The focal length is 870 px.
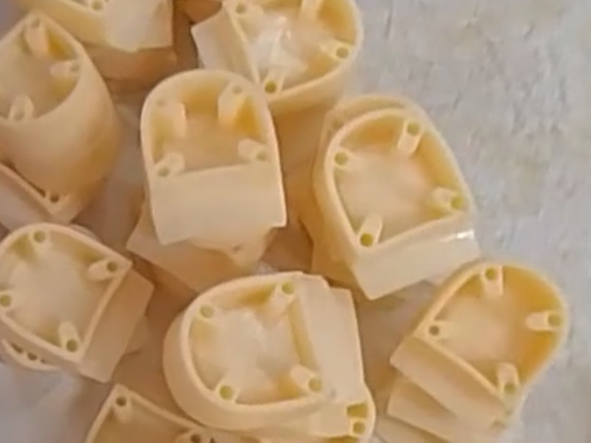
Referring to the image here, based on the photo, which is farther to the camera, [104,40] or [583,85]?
[583,85]

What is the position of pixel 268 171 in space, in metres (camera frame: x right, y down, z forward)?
(-0.010, -0.017, 0.300)

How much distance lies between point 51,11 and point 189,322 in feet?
0.456

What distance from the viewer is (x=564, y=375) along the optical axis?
0.403m

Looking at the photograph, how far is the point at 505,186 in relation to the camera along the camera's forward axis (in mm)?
424

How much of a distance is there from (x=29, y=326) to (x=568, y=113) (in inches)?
10.94

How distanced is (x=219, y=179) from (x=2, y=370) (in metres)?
0.141

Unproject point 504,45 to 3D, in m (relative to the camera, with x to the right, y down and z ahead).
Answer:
(0.100, -0.086, 0.452)

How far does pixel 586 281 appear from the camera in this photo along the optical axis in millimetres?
419

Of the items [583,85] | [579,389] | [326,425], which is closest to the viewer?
[326,425]

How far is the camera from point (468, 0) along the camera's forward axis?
0.459m

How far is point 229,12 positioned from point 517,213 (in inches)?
6.60

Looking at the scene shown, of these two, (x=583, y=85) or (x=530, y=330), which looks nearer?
(x=530, y=330)

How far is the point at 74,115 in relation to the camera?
12.34 inches

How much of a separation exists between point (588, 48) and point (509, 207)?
0.331 feet

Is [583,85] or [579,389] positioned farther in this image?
[583,85]

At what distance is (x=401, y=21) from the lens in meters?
0.448

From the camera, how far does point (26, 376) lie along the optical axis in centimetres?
36.0

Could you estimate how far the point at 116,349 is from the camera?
13.30 inches

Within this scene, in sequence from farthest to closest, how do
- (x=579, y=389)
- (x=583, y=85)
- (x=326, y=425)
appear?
(x=583, y=85)
(x=579, y=389)
(x=326, y=425)

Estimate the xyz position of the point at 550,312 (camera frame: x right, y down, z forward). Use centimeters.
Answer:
(9.3, 3.4, 34.3)

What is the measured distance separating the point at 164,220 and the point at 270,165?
0.041 meters

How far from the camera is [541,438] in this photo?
395 millimetres
